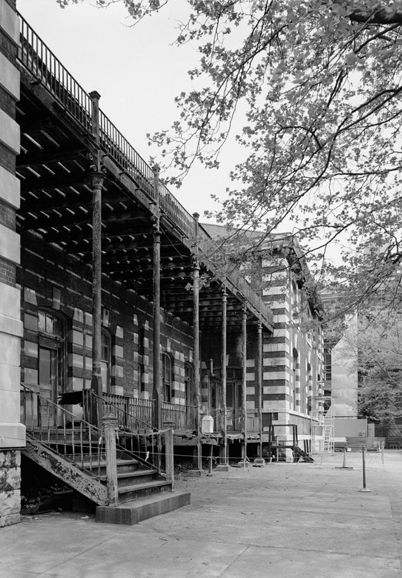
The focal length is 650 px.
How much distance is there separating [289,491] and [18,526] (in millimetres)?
7651

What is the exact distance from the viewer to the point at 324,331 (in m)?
15.1

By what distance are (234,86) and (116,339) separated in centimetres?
1286

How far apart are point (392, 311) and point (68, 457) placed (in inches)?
329

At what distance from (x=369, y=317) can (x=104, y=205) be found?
6.46 metres

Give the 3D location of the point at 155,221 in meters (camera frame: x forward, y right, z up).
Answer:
(14.97, -1.05, 1.55)

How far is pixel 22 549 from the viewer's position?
24.5 feet

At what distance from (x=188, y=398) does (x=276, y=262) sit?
1672 cm

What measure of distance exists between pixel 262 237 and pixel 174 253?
7622mm

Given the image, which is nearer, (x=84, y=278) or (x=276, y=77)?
(x=276, y=77)

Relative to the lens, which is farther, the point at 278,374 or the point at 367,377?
the point at 367,377

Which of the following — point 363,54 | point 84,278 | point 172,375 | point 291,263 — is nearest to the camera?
point 363,54

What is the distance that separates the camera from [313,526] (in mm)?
9570

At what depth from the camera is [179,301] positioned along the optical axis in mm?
25141

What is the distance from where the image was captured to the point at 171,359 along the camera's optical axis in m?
27.1

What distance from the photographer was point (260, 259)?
12.8 metres

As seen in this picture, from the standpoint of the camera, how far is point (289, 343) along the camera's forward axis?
33.0 m

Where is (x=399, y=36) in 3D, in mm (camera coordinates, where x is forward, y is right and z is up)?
(9430, 2889, 3682)

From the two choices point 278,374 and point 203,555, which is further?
point 278,374

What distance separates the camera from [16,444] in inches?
368

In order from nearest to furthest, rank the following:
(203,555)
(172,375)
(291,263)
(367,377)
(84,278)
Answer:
(203,555) < (291,263) < (84,278) < (172,375) < (367,377)

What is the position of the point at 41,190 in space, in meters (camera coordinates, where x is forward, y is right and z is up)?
(13.70, -3.38, 2.09)

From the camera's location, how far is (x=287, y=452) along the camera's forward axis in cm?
3031
